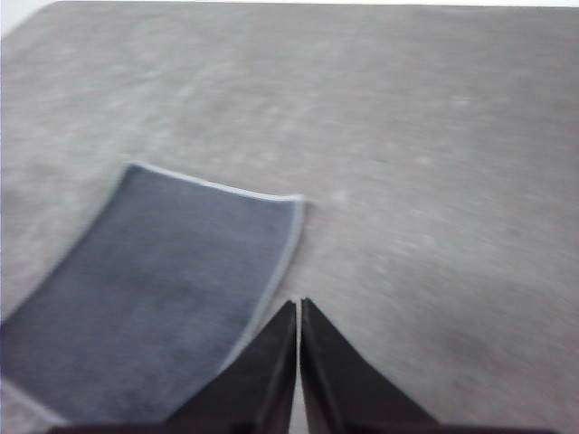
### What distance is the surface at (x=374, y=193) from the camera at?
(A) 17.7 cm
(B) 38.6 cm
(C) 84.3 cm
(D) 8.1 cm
(B)

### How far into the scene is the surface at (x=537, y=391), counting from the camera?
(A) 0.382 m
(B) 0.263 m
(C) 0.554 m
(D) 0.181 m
(B)

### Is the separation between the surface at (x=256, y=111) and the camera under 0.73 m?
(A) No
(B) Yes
(B)

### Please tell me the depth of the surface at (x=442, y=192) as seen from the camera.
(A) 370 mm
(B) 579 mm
(A)

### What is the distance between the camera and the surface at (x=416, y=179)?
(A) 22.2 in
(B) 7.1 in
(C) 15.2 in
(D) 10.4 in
(C)

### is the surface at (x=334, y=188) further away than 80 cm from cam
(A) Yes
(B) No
(B)

